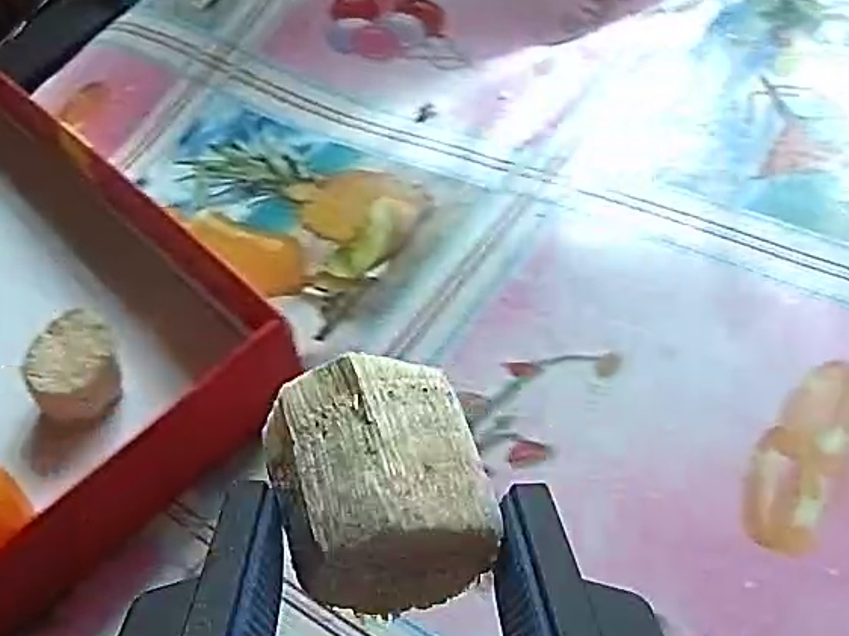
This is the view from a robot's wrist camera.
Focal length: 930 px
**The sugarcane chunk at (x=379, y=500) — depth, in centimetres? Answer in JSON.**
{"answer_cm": 11.0}

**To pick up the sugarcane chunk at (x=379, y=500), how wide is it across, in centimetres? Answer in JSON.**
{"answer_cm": 2.6}

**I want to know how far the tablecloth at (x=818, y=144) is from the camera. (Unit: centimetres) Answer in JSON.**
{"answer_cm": 26.1}

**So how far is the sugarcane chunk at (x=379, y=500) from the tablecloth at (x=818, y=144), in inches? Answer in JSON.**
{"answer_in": 8.5}

